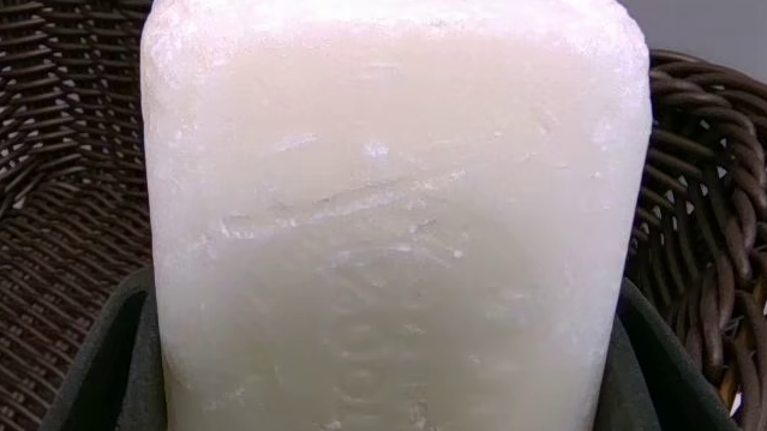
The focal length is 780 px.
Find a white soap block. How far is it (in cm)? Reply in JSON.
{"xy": [396, 121], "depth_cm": 9.1}
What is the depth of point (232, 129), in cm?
9.4
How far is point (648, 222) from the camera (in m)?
0.201
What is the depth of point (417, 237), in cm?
9.5
